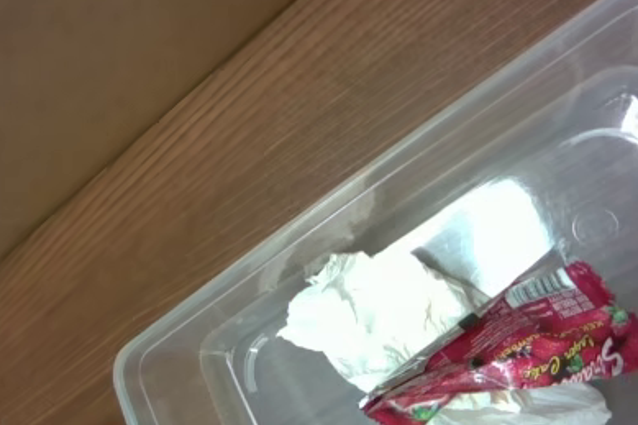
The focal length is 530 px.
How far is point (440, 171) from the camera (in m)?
0.29
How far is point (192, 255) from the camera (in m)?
0.41
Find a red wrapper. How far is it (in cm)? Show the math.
Location: (553, 335)
Endpoints: (389, 381), (625, 310)
Span in the image = sqrt((625 - 389)^2 + (381 - 310)^2) = 246 px
Real span: about 11.5 cm
Distance from the camera = focal length * real span / span in the image = 530 * 11.5 / 246 = 24.8 cm
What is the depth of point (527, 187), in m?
0.30
